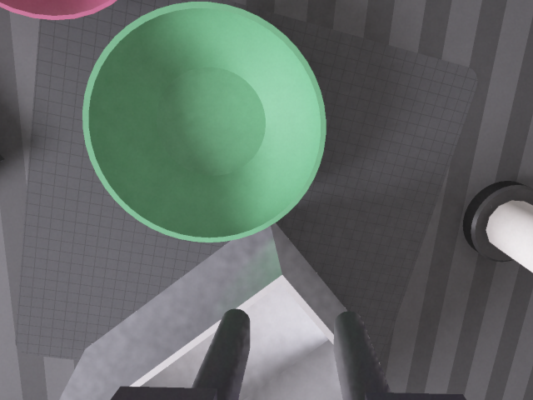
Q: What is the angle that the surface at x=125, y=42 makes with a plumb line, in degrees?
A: 18
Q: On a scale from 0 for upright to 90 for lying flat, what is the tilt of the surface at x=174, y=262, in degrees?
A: 90
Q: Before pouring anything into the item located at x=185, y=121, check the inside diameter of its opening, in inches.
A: 7.5
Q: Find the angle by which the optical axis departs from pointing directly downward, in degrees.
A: 18
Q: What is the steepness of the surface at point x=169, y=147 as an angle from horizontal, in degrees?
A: 2
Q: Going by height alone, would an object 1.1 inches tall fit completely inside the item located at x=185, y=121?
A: Yes
